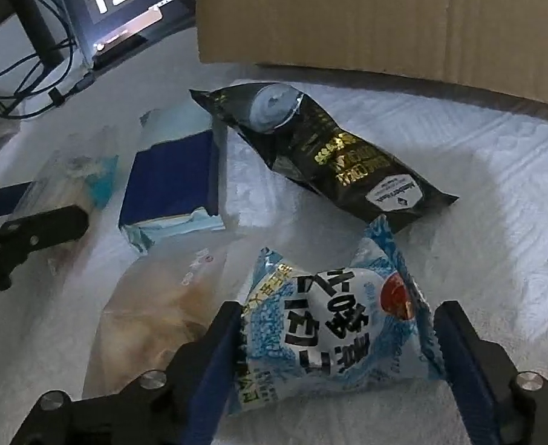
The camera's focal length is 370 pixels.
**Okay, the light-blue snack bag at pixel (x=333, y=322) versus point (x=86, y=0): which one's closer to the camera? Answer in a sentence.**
The light-blue snack bag at pixel (x=333, y=322) and point (x=86, y=0) differ in depth, and the closer of them is the light-blue snack bag at pixel (x=333, y=322).

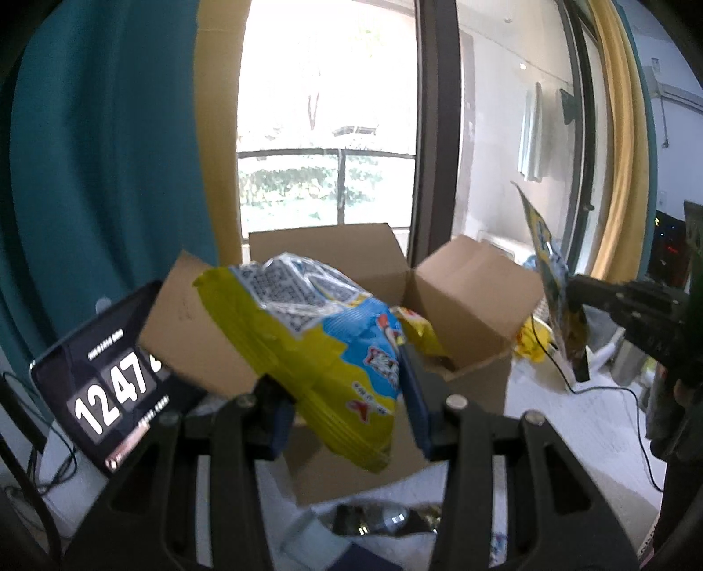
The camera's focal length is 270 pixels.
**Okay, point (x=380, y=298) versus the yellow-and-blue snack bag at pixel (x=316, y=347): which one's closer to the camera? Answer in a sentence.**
Point (x=380, y=298) and the yellow-and-blue snack bag at pixel (x=316, y=347) differ in depth, and the closer of them is the yellow-and-blue snack bag at pixel (x=316, y=347).

